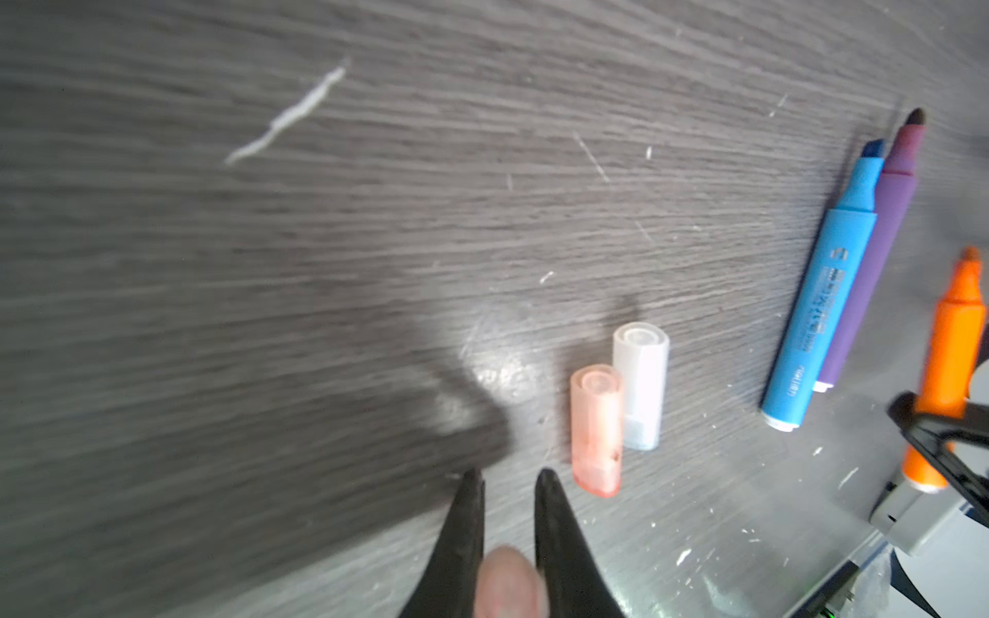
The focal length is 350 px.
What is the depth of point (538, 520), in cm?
7.7
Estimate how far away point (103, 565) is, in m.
0.06
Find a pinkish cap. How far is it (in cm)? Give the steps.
Position in the image: (508, 583)
Endpoints: (477, 581), (544, 581)
Apparent span = 544 - 477 = 67 px
Physical span ≈ 1.2 cm
Distance = focal length · physical span / apparent span = 350 · 1.2 / 67 = 6.3 cm
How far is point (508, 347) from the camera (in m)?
0.09
